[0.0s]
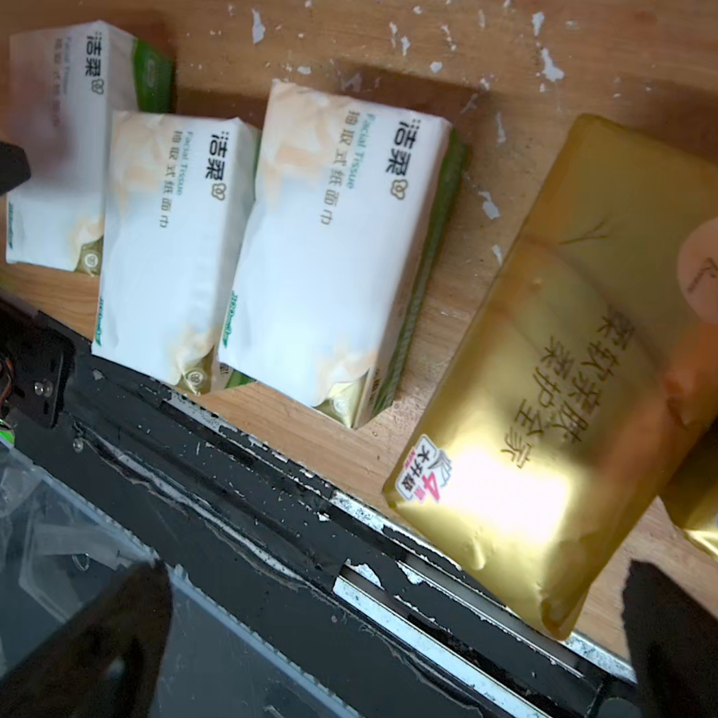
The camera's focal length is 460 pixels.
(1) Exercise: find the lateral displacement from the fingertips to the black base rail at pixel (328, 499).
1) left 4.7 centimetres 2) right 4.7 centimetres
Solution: 1)
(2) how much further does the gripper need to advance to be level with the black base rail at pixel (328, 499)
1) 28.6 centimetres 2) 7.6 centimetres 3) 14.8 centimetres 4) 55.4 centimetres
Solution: 3)
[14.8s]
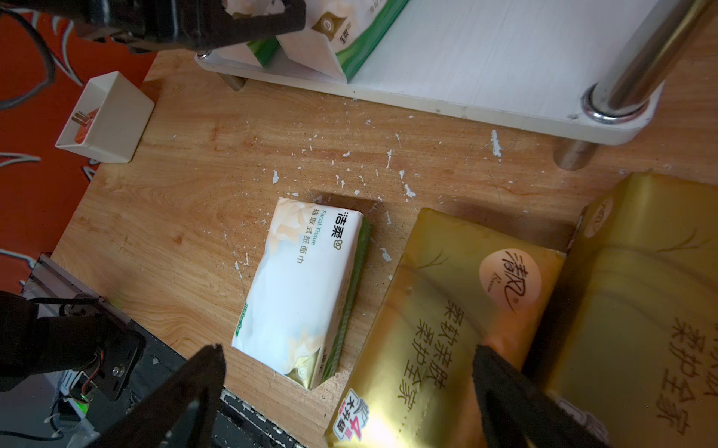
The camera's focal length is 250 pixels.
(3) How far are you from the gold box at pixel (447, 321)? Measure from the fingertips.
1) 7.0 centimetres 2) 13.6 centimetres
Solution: 1)
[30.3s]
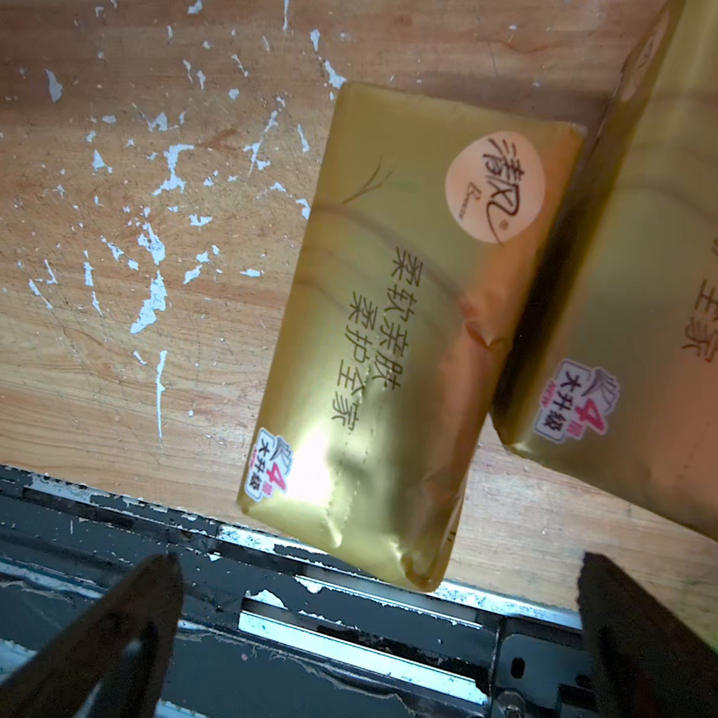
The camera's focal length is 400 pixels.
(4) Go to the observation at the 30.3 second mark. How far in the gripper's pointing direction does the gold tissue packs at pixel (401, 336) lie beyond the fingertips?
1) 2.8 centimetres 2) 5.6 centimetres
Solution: 2)
